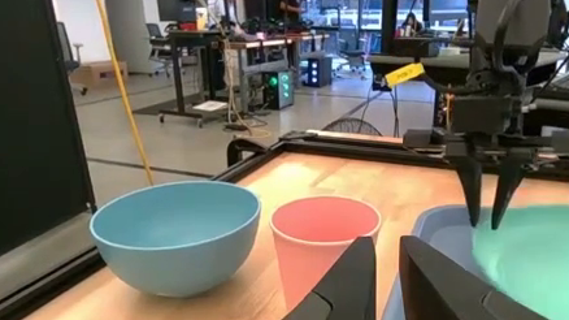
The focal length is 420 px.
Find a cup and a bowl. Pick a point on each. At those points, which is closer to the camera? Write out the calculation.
Cup: at (318, 223), depth ≈ 34.3 cm
Bowl: at (174, 232), depth ≈ 44.9 cm
Compare the depths: 34.3 < 44.9
Closer: cup
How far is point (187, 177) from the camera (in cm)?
285.0
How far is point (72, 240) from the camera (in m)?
2.098
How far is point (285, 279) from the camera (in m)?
0.302
